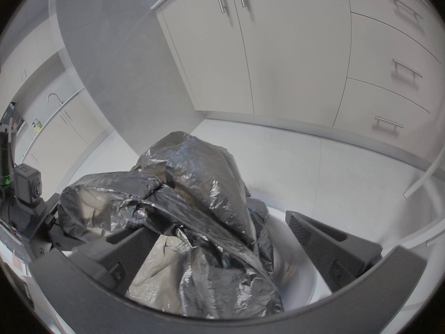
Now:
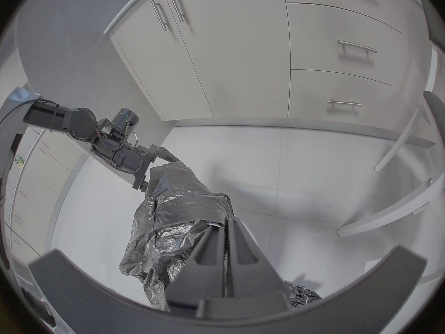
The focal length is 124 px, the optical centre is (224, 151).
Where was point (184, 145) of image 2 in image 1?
[216, 138]
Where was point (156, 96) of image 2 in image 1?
[195, 82]
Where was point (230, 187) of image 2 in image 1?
[264, 190]
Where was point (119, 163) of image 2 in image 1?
moved
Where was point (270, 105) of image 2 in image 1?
[319, 111]
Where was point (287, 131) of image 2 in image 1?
[327, 142]
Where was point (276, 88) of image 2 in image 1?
[328, 94]
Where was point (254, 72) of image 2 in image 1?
[310, 73]
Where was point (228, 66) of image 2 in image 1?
[284, 61]
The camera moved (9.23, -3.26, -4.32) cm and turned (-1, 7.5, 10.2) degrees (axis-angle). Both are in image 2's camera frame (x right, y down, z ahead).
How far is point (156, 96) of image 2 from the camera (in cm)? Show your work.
Same point in image 1: (195, 82)
Lens distortion: too large to triangulate
Depth ≈ 64.5 cm
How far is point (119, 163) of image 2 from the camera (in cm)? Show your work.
Same point in image 1: it moved, so can't triangulate
Depth ≈ 22.3 cm
